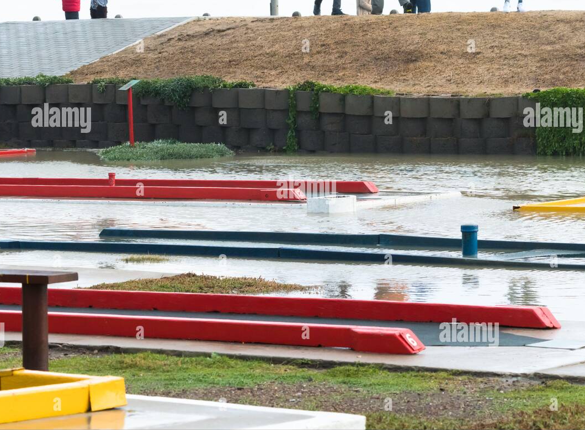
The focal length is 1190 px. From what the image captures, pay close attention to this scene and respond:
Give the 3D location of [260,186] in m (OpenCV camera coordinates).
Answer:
(-0.42, -0.38, 15.73)

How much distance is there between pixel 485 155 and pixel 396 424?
17.6m

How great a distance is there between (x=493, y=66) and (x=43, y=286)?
67.5 ft

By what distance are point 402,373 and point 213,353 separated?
1.15 meters

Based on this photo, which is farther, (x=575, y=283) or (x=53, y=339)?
(x=575, y=283)

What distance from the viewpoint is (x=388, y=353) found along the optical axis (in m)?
6.65

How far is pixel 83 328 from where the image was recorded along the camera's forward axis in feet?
24.5

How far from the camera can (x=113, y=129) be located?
1054 inches

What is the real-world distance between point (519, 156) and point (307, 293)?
45.1ft

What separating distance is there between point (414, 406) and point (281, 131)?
63.4 ft

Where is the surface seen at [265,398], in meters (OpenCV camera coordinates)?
(-0.13, 0.86, 5.61)

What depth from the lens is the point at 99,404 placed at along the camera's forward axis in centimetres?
475

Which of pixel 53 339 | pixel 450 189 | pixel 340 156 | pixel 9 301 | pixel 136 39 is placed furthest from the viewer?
pixel 136 39

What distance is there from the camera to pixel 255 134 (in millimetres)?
24871

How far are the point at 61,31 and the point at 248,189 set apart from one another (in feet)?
66.7

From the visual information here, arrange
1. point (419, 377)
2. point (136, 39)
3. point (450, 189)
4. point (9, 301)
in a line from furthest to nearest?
point (136, 39)
point (450, 189)
point (9, 301)
point (419, 377)

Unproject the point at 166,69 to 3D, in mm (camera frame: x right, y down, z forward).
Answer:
(-3060, -3542, 28977)

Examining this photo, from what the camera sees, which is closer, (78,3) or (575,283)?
(575,283)

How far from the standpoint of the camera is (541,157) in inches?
853

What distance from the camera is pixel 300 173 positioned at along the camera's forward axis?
18.9 metres

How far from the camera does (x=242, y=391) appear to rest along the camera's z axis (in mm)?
5772

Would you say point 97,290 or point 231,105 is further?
point 231,105

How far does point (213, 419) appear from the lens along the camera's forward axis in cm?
459
